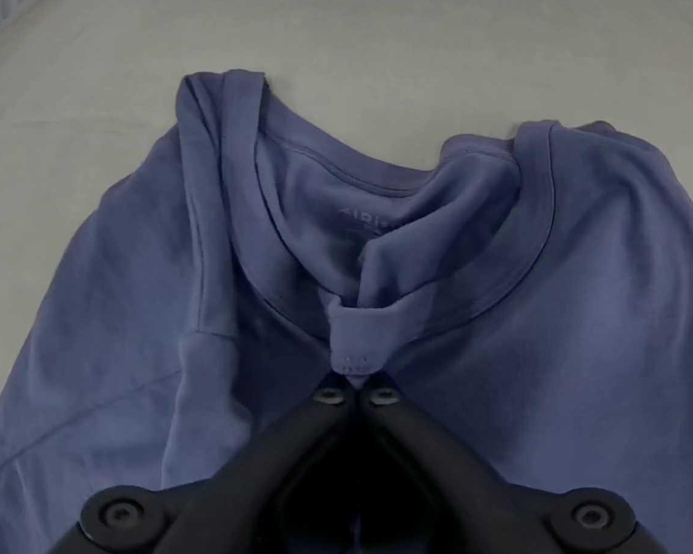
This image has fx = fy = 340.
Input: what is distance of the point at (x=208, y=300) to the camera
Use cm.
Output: Depth: 12.6 centimeters.
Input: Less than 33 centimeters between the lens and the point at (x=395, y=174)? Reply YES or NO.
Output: YES
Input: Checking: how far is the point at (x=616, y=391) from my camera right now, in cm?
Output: I'd estimate 12.0 centimeters.
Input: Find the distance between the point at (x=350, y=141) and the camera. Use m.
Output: Approximately 0.141 meters.
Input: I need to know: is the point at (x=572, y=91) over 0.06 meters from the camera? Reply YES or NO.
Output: YES
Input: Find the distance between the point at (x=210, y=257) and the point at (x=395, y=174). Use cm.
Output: Best guess: 8.1 centimeters.
